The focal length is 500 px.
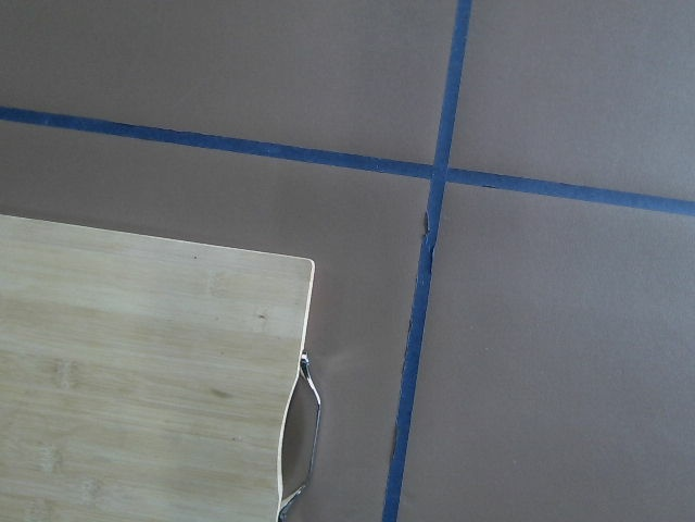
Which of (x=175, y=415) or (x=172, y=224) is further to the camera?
(x=172, y=224)

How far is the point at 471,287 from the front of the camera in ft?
1.16

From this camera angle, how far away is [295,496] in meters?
0.35

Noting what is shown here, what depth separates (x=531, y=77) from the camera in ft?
1.18

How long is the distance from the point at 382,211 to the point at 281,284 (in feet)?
0.29

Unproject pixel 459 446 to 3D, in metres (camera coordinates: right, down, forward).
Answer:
(0.077, 0.130, 0.348)

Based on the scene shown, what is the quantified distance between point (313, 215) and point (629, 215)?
223 mm

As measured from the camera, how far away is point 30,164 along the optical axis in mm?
366

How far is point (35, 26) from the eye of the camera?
37.2cm

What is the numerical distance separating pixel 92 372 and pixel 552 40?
1.303 feet

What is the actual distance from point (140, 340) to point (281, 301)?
0.10 meters

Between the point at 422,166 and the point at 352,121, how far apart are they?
61mm

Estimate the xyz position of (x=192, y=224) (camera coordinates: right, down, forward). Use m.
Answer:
(-0.112, -0.025, 0.361)

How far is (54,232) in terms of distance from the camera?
35.0 centimetres

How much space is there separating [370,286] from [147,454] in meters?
0.19

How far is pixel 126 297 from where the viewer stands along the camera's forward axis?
1.128ft

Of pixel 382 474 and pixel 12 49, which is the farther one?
pixel 12 49

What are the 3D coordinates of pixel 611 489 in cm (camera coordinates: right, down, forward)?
(18.1, 15.8, 34.4)

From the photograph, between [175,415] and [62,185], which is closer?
[175,415]

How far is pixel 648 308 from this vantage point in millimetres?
350

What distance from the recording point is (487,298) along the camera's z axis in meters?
0.35
